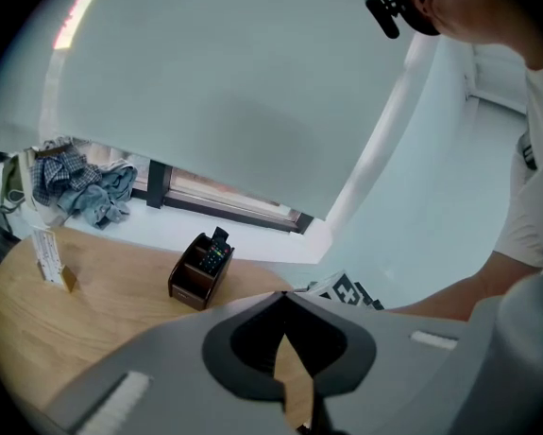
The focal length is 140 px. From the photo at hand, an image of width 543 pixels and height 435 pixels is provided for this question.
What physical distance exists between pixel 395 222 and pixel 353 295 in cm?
60.9

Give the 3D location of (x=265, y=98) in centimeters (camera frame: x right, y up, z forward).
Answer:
(-3.0, 46.2, 46.6)

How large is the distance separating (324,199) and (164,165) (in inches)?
31.52

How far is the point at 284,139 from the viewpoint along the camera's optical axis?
563 millimetres

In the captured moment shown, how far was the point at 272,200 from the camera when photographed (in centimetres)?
68.9

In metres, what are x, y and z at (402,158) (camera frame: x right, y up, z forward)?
(0.672, 0.315, 0.537)

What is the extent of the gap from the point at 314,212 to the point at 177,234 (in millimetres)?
687

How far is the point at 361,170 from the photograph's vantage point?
675 mm

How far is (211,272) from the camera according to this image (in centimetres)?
32.3

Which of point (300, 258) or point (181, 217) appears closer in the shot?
point (181, 217)

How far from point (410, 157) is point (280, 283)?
89.6 cm

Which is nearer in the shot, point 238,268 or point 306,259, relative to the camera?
point 238,268

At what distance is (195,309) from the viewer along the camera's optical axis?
0.966 ft

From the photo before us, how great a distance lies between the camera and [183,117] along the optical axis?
1.434 feet

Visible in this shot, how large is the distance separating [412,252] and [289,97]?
87.4 cm

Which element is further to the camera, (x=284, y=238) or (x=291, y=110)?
(x=284, y=238)

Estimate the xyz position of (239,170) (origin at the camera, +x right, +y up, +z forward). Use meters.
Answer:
(-0.139, 0.200, 0.593)

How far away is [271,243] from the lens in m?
0.800

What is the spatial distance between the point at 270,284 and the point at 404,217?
2.216ft

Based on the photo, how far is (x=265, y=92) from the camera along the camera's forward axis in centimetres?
45.3

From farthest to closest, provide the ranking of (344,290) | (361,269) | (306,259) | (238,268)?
(306,259)
(361,269)
(238,268)
(344,290)

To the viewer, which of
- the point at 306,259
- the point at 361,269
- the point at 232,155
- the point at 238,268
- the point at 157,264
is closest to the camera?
the point at 157,264

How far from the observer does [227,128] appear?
1.631 ft
